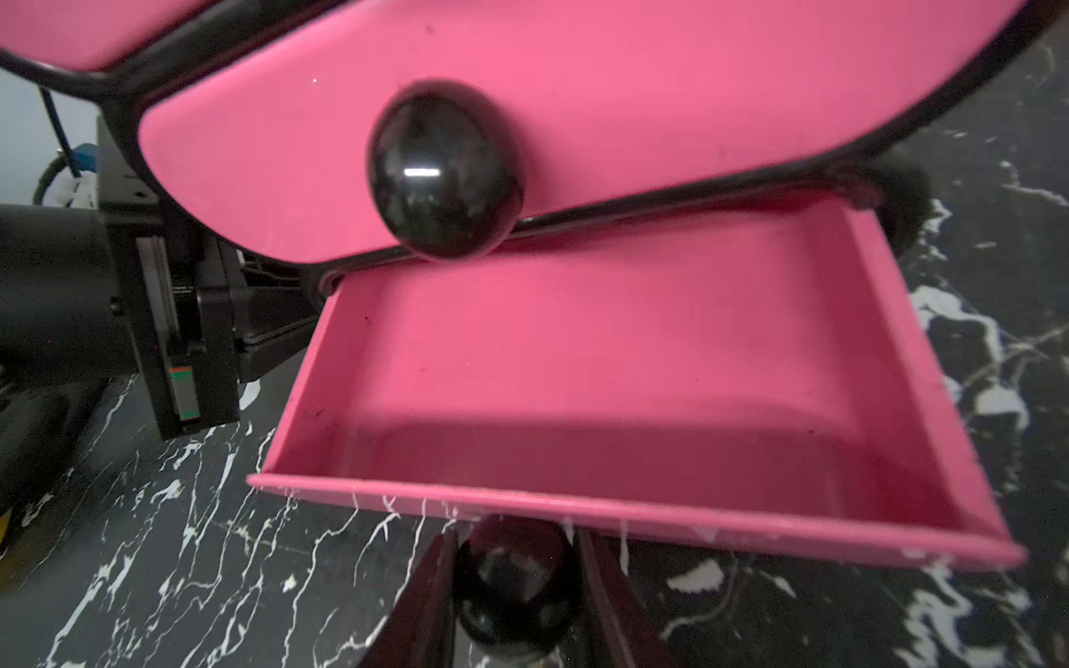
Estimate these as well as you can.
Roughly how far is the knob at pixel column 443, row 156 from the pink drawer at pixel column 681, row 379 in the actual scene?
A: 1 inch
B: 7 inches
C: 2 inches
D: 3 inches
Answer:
D
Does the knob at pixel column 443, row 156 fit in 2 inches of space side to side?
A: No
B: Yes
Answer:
B
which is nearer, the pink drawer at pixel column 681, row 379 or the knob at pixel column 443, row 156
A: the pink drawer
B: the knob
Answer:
B
